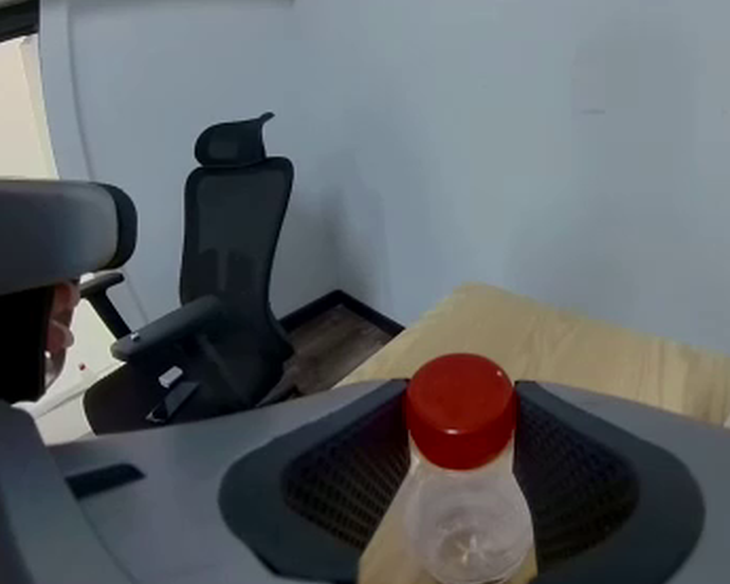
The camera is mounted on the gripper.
| true distance the spot at x=365, y=290 to the spot at x=572, y=168 | 118.5 centimetres. |
| Euclidean distance the spot at x=697, y=68 to the spot at x=640, y=9 | 15.9 centimetres. |
| viewer distance to the spot at x=697, y=68 | 26.5 centimetres. |
| distance to the spot at x=498, y=210 minus distance to the spot at x=572, y=168 | 22.3 centimetres. |
| the spot at x=288, y=301/the spot at x=640, y=9 closer to camera | The spot at x=640, y=9. |
| the spot at x=365, y=290 camera distance | 163.0 centimetres. |
| range to the spot at x=614, y=68 | 38.7 centimetres. |
